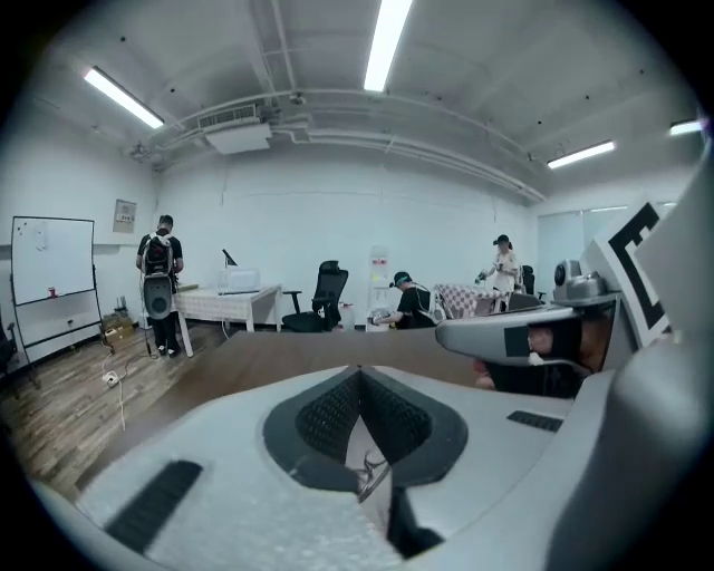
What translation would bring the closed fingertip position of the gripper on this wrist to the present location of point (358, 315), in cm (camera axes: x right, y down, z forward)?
(3.4, 46.7, 249.0)

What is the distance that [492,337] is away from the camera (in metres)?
0.088

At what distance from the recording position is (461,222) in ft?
8.790

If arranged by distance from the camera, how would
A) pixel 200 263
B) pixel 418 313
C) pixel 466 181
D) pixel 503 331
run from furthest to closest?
pixel 466 181 > pixel 200 263 > pixel 418 313 > pixel 503 331

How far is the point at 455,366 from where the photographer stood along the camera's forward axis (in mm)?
467

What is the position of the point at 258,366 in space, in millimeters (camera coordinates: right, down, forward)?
(-309, 268, 456)

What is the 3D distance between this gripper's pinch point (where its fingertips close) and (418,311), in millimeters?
1698

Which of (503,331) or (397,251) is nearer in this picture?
(503,331)

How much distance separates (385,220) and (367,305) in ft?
4.408

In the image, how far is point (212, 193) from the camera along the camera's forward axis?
82.67 inches

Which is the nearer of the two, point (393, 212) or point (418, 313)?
point (418, 313)

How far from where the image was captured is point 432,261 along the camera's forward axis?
2665 millimetres

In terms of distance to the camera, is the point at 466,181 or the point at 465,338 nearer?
the point at 465,338

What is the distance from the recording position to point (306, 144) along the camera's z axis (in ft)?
7.282

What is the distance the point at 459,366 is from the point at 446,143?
3.391m

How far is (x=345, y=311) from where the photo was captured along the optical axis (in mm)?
2169

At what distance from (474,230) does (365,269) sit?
7.426 ft

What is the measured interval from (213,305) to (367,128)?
119.91 inches

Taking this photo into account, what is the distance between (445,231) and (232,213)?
3.536 metres

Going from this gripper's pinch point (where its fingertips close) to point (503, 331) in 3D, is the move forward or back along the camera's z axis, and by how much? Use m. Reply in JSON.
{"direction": "back", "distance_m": 0.027}

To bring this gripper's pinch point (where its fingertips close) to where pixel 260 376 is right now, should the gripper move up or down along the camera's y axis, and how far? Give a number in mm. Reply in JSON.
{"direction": "down", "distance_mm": 222}

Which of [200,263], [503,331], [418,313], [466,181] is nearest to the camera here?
[503,331]

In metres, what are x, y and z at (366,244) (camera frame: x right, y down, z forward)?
(0.159, -0.564, 2.504)

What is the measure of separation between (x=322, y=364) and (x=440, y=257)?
2.752 meters

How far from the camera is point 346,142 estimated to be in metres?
1.885

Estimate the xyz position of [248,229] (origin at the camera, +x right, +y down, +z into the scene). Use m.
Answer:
(-1.654, -0.813, 2.267)

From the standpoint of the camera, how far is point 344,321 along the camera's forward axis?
2.172 metres
